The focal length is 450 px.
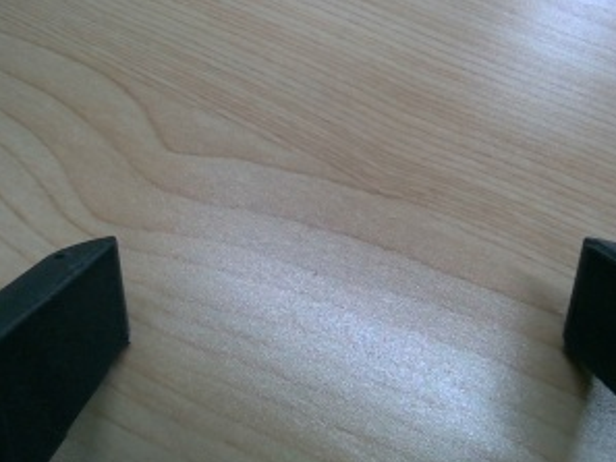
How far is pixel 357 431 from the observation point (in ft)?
0.30

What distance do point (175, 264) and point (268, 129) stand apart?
0.146ft

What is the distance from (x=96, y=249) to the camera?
0.259 ft

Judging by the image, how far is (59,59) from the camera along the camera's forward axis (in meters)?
0.13

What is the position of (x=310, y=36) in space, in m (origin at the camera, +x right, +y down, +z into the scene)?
(0.001, -0.060, 0.138)

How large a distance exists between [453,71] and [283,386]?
10.1 centimetres

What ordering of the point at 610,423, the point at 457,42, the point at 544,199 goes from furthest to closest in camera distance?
the point at 457,42
the point at 544,199
the point at 610,423

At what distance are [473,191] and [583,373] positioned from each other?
0.157 feet

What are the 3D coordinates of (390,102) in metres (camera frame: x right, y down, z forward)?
(0.023, -0.036, 0.128)

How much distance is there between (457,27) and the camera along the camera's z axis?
0.460 feet

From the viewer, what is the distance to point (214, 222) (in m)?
0.11

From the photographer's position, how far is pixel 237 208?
0.371 ft

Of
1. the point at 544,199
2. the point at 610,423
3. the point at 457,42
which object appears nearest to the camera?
the point at 610,423

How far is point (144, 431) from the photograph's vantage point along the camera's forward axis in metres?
0.09

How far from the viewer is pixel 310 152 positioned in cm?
12.0

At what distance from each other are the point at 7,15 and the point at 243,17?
76mm

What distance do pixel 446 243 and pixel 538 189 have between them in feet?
0.10

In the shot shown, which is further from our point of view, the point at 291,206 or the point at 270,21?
the point at 270,21

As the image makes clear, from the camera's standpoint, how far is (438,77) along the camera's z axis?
13.2 centimetres

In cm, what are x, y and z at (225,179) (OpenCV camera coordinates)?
(-2.1, -1.3, 11.6)

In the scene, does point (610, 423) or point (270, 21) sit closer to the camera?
point (610, 423)

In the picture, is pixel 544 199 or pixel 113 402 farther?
pixel 544 199

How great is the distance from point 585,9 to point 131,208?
152 millimetres
